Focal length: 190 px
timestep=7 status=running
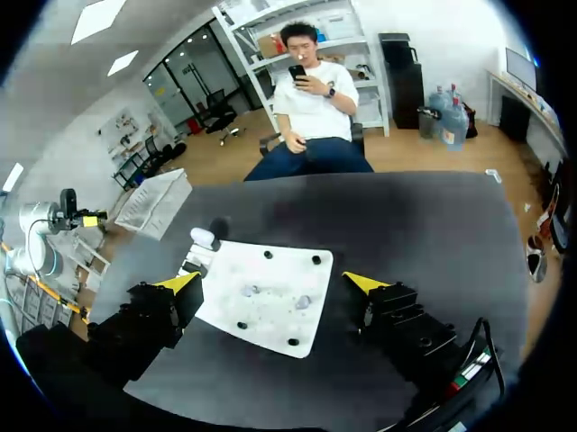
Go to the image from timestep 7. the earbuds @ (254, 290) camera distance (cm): 26.4
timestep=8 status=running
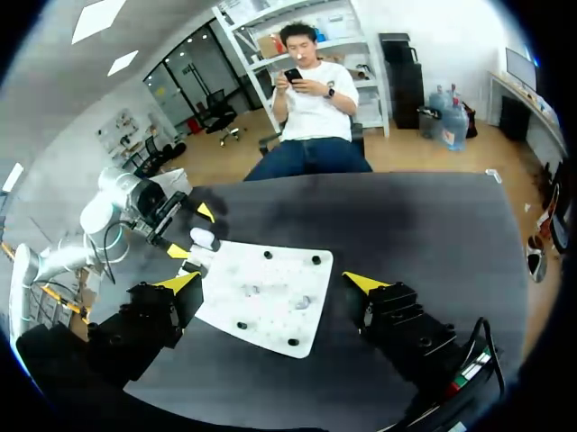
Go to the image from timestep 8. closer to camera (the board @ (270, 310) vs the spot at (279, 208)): board @ (270, 310)
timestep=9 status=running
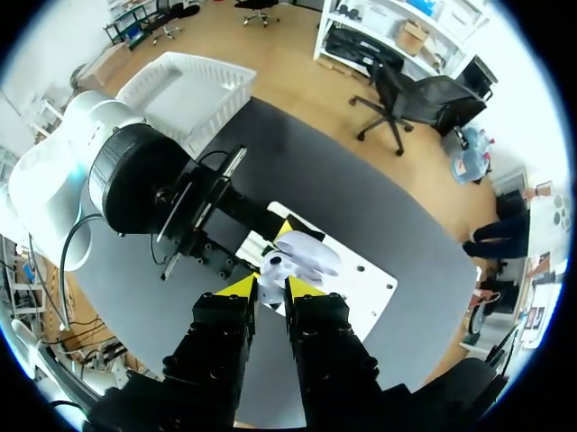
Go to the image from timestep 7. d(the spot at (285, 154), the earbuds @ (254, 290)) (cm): 79.2
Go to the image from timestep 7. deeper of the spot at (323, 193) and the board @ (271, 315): spot at (323, 193)
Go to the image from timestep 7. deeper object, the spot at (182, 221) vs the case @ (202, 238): spot at (182, 221)
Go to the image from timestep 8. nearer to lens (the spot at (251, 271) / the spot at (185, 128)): spot at (251, 271)
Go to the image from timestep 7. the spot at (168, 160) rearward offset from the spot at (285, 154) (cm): 289.1
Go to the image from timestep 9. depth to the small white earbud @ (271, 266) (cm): 12.7
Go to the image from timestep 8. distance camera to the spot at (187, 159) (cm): 330.1
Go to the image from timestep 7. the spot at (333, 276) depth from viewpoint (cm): 24.9
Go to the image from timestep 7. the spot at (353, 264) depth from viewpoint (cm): 25.0
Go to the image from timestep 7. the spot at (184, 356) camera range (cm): 22.8
